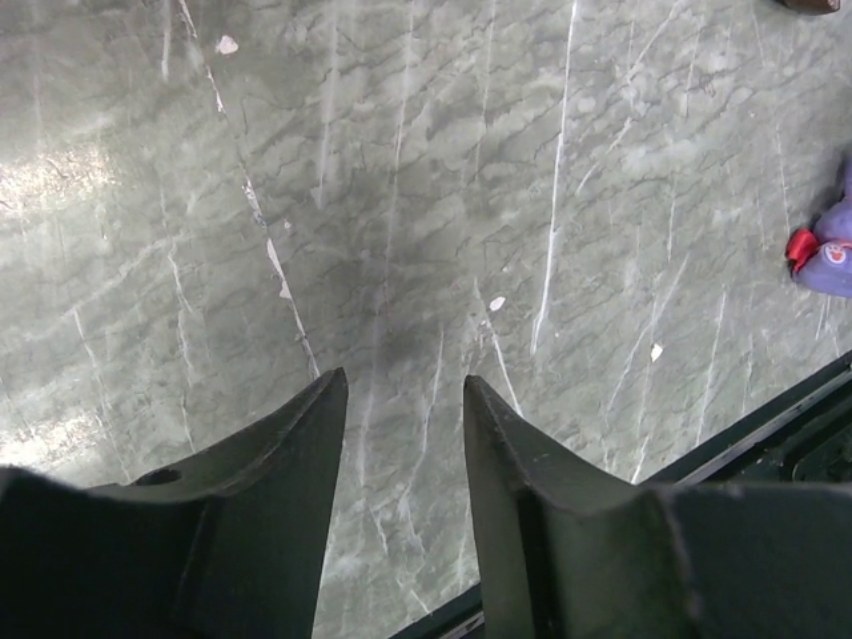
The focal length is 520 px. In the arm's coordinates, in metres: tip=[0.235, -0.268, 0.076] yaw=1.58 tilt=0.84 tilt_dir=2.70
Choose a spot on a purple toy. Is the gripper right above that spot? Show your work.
Purple toy: pixel (820, 253)
Going straight down, the gripper lands at: (338, 345)
Error right in the image ≈ 0.277 m
Error up in the image ≈ 0.038 m
Image right, in the arm's axes = (cos(yaw), sin(yaw)) = (cos(1.58), sin(1.58)) = (-0.009, 1.000)
Image up, in the arm's axes = (-sin(yaw), cos(yaw)) = (-1.000, -0.009)
Move = error right · image right + error up · image up = 0.277 · (-0.009, 1.000) + 0.038 · (-1.000, -0.009) = (-0.040, 0.277) m
Target = tip + move = (0.235, -0.268) + (-0.040, 0.277) = (0.195, 0.009) m
Distance to move = √((-0.040)² + 0.277²) = 0.280 m
Lined up (within 0.02 m)? 0.280 ≥ 0.02, so no
